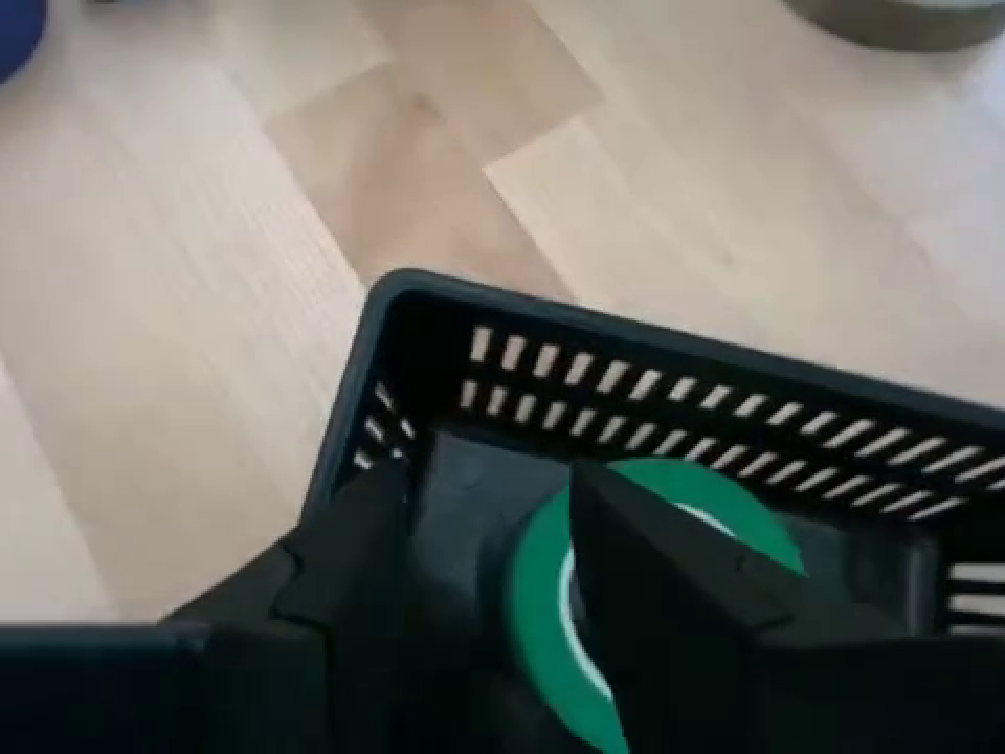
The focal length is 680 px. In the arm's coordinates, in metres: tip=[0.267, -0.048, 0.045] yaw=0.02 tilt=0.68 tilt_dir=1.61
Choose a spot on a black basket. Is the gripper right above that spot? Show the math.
Black basket: at (934, 491)
Going straight down, the gripper lands at: (480, 530)
Gap right in the picture ≈ 0.095 m
Gap up in the picture ≈ 0.005 m
Picture right, in the arm's axes = (cos(yaw), sin(yaw)) = (cos(0.02), sin(0.02)) = (1.000, 0.020)
Picture up, in the arm's axes = (-sin(yaw), cos(yaw)) = (-0.020, 1.000)
Move = gap right × picture right + gap up × picture up = 0.095 × (1.000, 0.020) + 0.005 × (-0.020, 1.000) = (0.095, 0.007) m
New position = tip + move = (0.267, -0.048) + (0.095, 0.007) = (0.362, -0.041) m
Distance to move = √(0.095² + 0.007²) = 0.095 m
Lined up (within 0.02 m)? 0.095 ≥ 0.02, so no
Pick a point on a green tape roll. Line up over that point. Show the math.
Green tape roll: at (564, 673)
Going straight down, the gripper lands at: (480, 530)
Gap right in the picture ≈ 0.012 m
Gap up in the picture ≈ -0.029 m
Picture right, in the arm's axes = (cos(yaw), sin(yaw)) = (cos(0.02), sin(0.02)) = (1.000, 0.020)
Picture up, in the arm's axes = (-sin(yaw), cos(yaw)) = (-0.020, 1.000)
Move = gap right × picture right + gap up × picture up = 0.012 × (1.000, 0.020) + (-0.029) × (-0.020, 1.000) = (0.013, -0.029) m
New position = tip + move = (0.267, -0.048) + (0.013, -0.029) = (0.280, -0.077) m
Distance to move = √(0.013² + (-0.029)²) = 0.032 m
Already lined up (within 0.02 m)? 0.032 ≥ 0.02, so no
